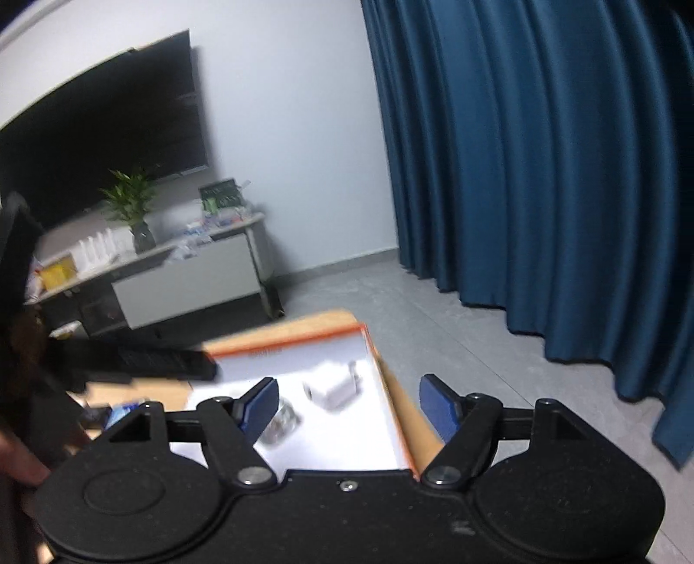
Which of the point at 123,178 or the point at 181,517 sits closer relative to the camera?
the point at 181,517

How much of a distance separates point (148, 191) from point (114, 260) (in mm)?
379

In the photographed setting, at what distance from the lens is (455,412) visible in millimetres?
95

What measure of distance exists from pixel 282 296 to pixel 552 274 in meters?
1.215

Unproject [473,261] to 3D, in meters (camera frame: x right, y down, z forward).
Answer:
(0.448, -0.164, 1.117)

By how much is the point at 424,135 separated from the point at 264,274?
34.18 inches

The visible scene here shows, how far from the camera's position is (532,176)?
75.2cm

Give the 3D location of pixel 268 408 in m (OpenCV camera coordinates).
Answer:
(-0.030, 0.038, 0.114)

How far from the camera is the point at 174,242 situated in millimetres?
1205

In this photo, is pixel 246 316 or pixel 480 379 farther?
pixel 246 316

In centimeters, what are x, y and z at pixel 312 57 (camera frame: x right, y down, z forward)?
(-18.8, -125.6, 127.8)

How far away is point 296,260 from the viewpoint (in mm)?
1705

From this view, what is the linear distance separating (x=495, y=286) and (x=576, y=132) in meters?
0.666

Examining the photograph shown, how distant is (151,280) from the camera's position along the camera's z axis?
1055 millimetres

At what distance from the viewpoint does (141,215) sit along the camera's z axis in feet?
3.814

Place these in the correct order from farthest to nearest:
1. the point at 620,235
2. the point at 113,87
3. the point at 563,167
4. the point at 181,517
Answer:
the point at 113,87
the point at 563,167
the point at 620,235
the point at 181,517

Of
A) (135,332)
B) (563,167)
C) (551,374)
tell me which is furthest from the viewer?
(135,332)

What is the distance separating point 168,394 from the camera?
13.91 inches

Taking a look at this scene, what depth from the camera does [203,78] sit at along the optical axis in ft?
3.886

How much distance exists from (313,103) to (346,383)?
1537mm

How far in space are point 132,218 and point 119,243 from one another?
0.300m

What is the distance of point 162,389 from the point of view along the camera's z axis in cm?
36.3

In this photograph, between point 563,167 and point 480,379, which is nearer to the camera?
point 563,167
